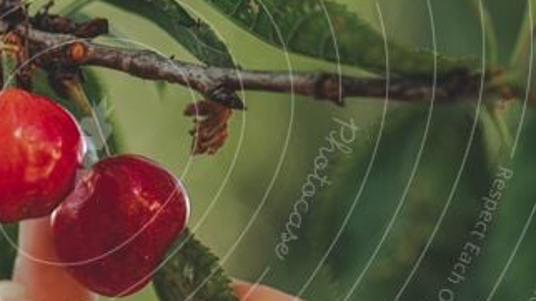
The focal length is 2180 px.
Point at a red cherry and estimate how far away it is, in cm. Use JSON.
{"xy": [119, 223], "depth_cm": 32.3}
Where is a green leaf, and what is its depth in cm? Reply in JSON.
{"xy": [297, 19], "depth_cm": 32.5}
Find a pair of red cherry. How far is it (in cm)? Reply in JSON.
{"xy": [55, 183], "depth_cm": 31.4}
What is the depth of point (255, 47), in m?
0.33
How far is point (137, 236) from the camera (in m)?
0.33
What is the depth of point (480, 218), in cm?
33.9
